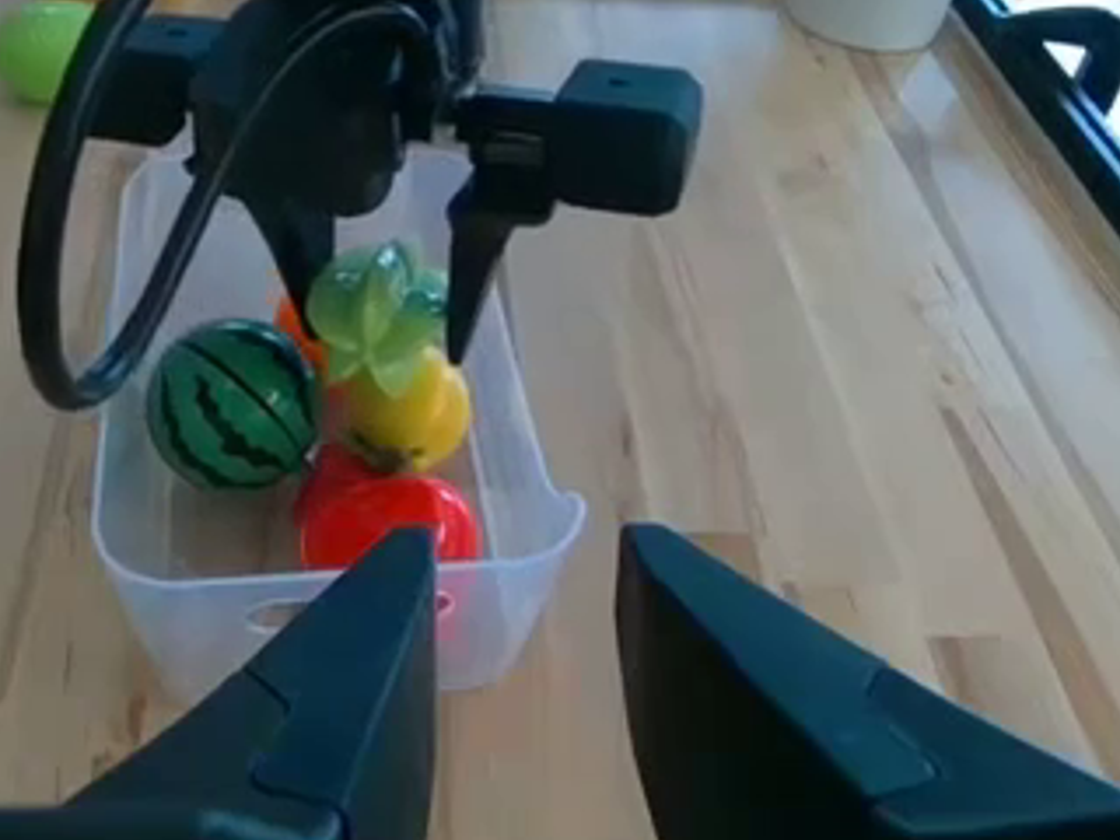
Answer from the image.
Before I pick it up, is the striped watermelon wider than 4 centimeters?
yes

